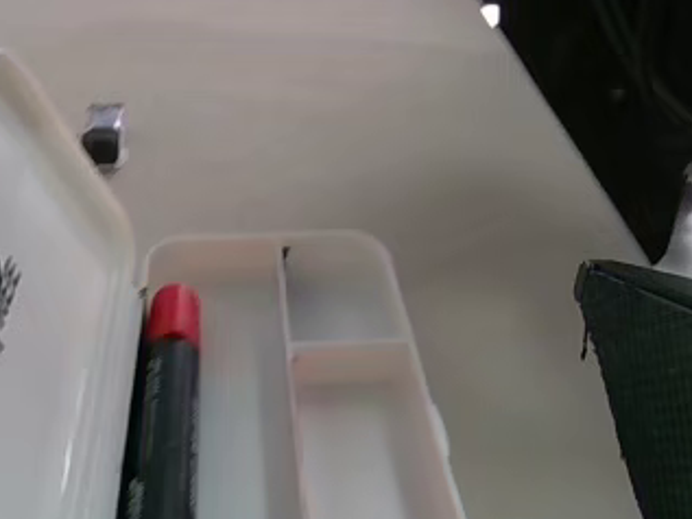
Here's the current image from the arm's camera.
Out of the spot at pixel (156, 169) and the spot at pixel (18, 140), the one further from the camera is the spot at pixel (156, 169).
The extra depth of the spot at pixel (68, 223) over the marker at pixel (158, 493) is 1.8 inches.
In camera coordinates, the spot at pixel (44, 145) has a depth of 10.2 inches.
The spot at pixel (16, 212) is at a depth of 9.2 inches.
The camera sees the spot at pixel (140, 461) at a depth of 9.0 inches.
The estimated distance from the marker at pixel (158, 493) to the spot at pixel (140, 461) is 0.6 inches.
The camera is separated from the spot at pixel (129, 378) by 10.1 inches.
